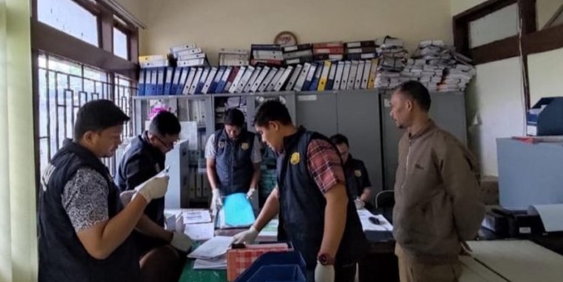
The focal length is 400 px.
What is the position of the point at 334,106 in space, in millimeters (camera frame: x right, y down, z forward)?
(530, -352, 4002)

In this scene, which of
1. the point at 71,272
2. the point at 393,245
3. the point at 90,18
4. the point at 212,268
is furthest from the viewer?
the point at 90,18

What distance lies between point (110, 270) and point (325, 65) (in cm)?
315

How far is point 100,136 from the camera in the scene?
134cm

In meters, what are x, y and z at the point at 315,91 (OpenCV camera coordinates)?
(0.35, -0.50, 4.01)

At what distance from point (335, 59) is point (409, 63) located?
2.45 feet

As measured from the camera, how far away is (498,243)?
2.01m

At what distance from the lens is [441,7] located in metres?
4.35

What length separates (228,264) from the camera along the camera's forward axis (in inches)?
56.1

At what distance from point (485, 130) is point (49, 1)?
392 cm

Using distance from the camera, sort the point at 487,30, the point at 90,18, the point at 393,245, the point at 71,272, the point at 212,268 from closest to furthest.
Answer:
the point at 71,272 < the point at 212,268 < the point at 393,245 < the point at 90,18 < the point at 487,30

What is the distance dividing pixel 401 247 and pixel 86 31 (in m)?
2.88

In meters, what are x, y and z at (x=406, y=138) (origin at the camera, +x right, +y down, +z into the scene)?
(0.62, -0.01, 1.98)

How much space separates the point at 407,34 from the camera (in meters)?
4.36

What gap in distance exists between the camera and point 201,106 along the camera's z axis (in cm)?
411

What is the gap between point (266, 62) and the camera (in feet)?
13.4

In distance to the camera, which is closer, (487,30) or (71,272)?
(71,272)

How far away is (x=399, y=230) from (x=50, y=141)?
211cm

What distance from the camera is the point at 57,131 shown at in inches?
99.3

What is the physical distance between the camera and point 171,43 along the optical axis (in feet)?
14.4

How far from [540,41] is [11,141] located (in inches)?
139

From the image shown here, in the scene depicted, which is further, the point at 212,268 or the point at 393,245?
the point at 393,245

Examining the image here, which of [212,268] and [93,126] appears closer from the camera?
[93,126]
